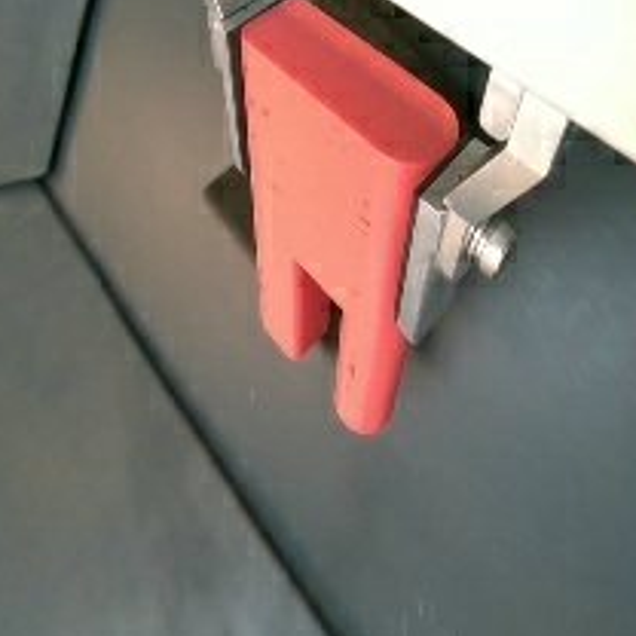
Q: What's the distance from my viewpoint to the spot at [7, 59], in cm? Leave out the unit.
A: 34.4
Q: how far away is the spot at [438, 236] from the camera in this shot
Measure in cm. Leave out the unit.
A: 10.5
Q: which one is more distant the spot at [163, 591] or the spot at [631, 200]
A: spot at [163, 591]
Q: If I drew a straight line from the spot at [7, 59] to the spot at [163, 591], how long would it be, in cm? Leave out the unit.
A: 30.6
Q: I'd like to know the distance between the spot at [631, 200] and the spot at [203, 111]. Measure in cm. Leave out the unit.
A: 23.5
